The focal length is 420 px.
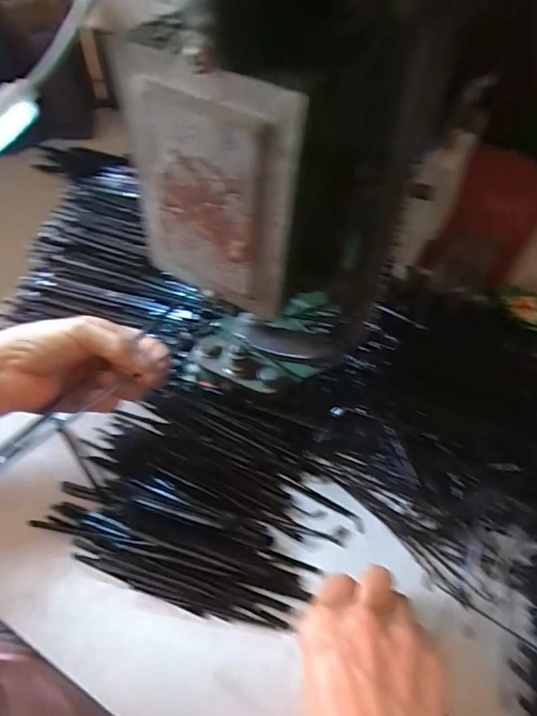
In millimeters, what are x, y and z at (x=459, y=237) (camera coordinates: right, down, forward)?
(200, -126, 446)

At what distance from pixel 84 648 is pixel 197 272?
0.243 meters

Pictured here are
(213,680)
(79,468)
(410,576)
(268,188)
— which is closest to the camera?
(268,188)

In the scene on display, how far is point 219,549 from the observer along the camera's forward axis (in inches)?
11.56

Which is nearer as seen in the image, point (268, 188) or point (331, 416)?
point (268, 188)

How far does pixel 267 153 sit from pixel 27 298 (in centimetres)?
36.0

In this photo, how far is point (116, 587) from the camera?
0.934 ft

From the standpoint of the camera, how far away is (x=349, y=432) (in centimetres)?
35.5

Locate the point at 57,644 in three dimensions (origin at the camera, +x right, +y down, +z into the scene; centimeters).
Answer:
(-13.2, 17.9, 26.5)

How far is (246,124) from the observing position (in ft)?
0.543

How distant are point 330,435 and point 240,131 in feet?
0.823

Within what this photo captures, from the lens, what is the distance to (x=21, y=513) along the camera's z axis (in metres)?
0.311

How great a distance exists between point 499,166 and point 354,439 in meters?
0.288

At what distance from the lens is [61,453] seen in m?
0.343

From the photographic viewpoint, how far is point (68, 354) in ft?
0.942

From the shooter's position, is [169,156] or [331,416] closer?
[169,156]

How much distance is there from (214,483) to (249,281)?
173 millimetres

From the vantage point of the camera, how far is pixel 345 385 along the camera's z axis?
1.200 feet

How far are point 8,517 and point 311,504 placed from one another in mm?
225

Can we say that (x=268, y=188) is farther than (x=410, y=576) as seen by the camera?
No

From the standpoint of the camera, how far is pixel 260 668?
26.4cm

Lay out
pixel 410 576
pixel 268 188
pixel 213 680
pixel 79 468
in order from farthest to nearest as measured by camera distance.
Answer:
1. pixel 79 468
2. pixel 410 576
3. pixel 213 680
4. pixel 268 188

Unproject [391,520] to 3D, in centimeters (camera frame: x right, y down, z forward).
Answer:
(9.5, 12.5, 32.6)
